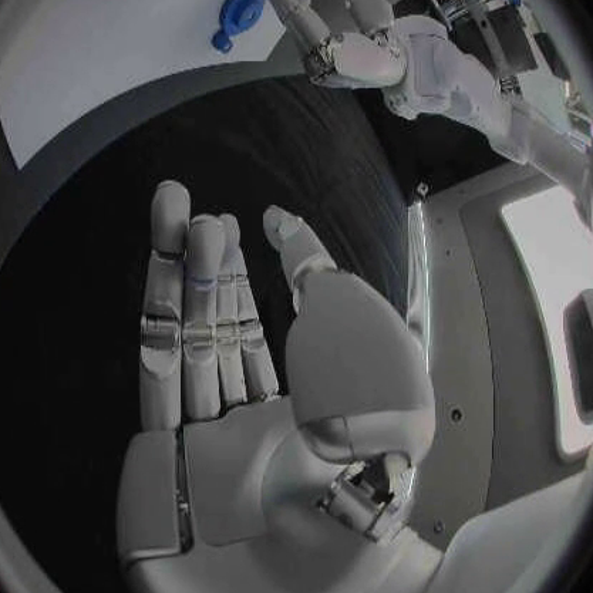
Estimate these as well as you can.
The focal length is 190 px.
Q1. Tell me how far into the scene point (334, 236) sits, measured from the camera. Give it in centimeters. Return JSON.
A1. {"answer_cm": 107.5}

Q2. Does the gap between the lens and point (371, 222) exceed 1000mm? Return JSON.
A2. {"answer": true}

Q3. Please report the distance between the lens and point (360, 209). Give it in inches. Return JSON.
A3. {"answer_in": 54.4}

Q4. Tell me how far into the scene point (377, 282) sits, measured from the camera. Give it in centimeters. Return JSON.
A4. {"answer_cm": 142.2}

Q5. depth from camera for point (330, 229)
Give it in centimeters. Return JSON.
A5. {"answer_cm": 105.6}

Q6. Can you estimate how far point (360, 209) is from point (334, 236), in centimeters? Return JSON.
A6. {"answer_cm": 48.4}

